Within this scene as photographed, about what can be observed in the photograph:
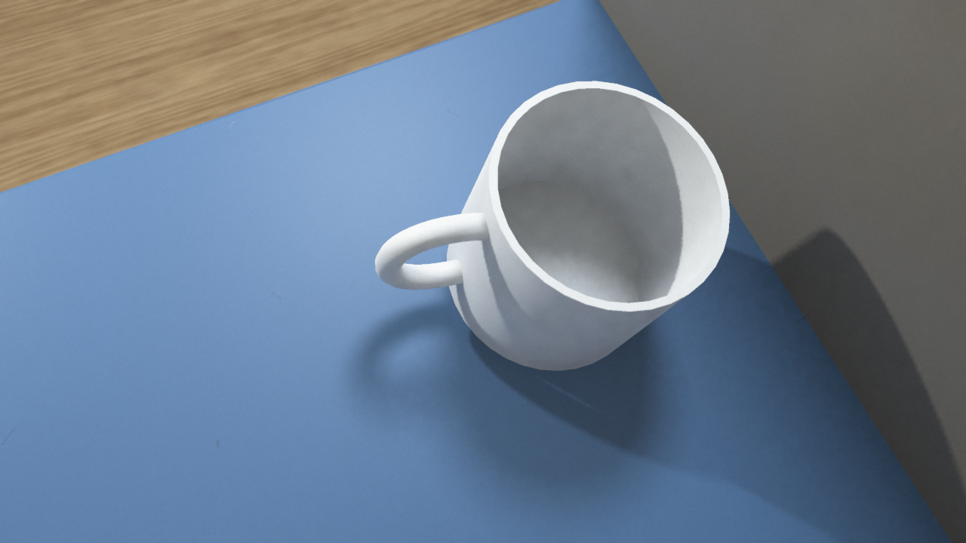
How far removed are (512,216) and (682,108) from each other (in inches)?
4.18

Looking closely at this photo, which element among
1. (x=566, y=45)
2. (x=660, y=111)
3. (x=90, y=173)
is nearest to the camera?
(x=660, y=111)

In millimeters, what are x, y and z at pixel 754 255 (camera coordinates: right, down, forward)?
(128, -8, 406)

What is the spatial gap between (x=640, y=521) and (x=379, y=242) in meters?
0.16

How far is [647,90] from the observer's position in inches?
16.79

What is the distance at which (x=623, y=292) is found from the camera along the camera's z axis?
37.9 centimetres

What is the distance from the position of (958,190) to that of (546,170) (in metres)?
0.16

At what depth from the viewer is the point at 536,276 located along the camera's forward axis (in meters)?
0.29

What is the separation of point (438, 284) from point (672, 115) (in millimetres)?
111

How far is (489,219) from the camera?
0.979 ft

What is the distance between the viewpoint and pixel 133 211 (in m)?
0.35

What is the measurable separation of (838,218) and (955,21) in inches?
3.87

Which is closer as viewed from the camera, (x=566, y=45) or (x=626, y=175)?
(x=626, y=175)

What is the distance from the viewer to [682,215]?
34.4 centimetres

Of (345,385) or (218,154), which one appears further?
(218,154)

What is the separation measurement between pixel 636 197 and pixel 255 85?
91.2 cm

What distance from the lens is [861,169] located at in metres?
0.34

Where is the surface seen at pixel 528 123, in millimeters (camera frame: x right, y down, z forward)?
(17, -56, 326)

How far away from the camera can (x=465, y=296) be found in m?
0.35

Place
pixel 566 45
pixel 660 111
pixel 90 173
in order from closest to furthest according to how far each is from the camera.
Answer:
pixel 660 111, pixel 90 173, pixel 566 45

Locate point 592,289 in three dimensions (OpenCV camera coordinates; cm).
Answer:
(4.8, 0.8, 37.6)

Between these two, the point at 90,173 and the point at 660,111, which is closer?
the point at 660,111

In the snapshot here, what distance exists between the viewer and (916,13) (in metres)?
0.29
